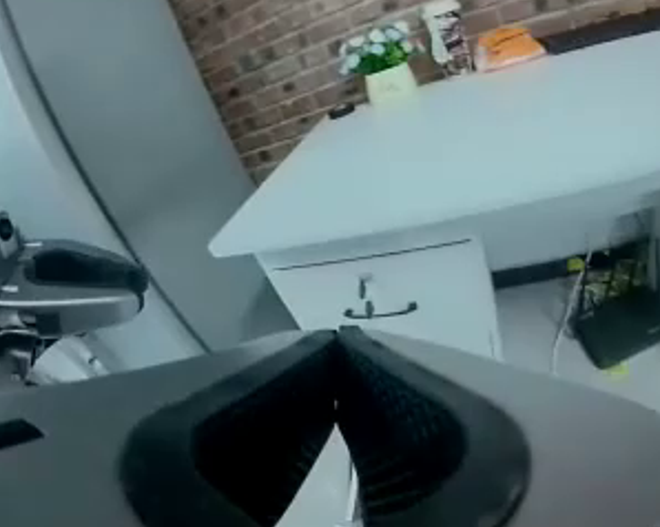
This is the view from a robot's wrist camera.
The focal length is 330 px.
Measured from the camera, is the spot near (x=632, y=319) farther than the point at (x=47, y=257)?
yes
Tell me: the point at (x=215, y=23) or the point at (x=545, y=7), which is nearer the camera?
It looks like the point at (x=545, y=7) is nearer.
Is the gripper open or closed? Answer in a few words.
Closed, with its tips touching.
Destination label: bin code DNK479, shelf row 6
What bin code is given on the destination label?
The bin code is DNK479.
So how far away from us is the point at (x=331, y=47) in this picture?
That's 0.751 m.
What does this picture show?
A gripper's dark fingertips point toward a white desk with a drawer, with a pot of flowers and an orange item near a brick-patterned wall.
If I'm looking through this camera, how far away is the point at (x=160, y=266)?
Maybe 0.697 m.
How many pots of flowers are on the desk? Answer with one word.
One
